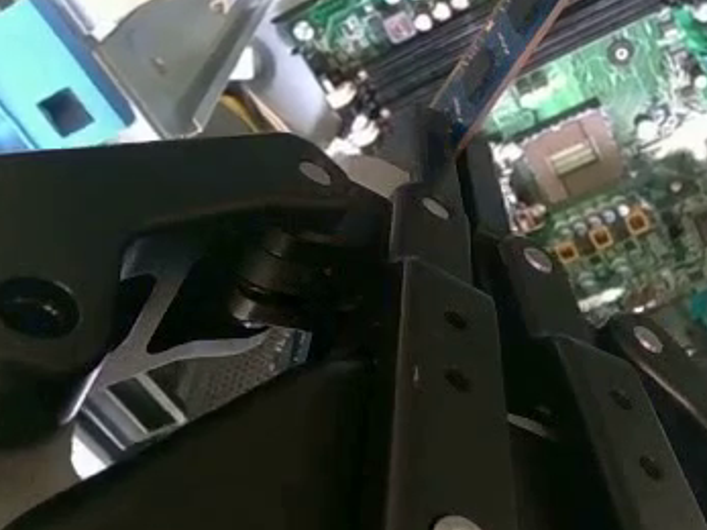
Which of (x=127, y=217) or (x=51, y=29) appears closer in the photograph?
(x=127, y=217)

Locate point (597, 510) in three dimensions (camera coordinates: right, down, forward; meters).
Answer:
(0.023, 0.023, 0.077)

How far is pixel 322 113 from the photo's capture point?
375 millimetres

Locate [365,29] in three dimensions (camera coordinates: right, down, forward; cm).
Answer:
(0.5, -10.2, 34.1)

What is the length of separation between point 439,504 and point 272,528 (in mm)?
14

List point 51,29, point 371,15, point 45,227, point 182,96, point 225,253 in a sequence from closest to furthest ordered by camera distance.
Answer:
point 45,227 < point 225,253 < point 51,29 < point 182,96 < point 371,15

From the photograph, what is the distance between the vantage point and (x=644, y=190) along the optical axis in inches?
14.88

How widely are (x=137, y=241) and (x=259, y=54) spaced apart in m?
0.292

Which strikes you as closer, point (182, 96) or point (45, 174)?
point (45, 174)

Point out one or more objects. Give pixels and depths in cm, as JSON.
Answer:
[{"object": "ram", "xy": [545, 1], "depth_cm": 13.7}]

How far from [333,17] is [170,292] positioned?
0.265 metres

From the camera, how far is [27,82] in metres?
0.199

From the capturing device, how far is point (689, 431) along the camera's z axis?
0.102 metres

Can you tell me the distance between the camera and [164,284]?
9.6 centimetres

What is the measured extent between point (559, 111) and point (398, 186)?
0.839ft

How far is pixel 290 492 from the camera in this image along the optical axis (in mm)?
72

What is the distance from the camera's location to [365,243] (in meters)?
0.110

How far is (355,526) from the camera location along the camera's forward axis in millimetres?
71
